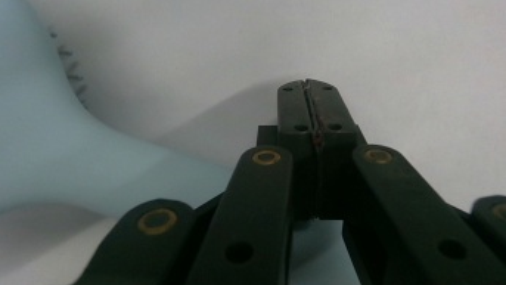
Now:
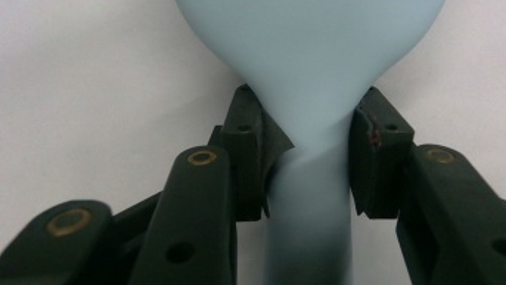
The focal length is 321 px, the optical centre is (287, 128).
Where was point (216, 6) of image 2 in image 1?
out of view
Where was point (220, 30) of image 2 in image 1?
out of view
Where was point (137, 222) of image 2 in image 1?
on the gripper
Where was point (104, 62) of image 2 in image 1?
out of view
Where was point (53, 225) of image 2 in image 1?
on the gripper
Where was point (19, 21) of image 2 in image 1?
out of view
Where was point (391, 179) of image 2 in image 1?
on the gripper
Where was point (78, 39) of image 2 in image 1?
out of view
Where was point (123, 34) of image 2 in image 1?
out of view
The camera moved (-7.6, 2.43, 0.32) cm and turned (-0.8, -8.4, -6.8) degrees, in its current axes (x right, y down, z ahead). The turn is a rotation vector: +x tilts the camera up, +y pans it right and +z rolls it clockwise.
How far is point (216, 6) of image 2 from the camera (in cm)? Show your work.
Same point in image 1: out of view, so can't triangulate
Depth by eye ~ 7.1 cm
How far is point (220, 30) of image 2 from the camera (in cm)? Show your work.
Same point in image 1: out of view, so can't triangulate
Depth by eye ~ 7.4 cm
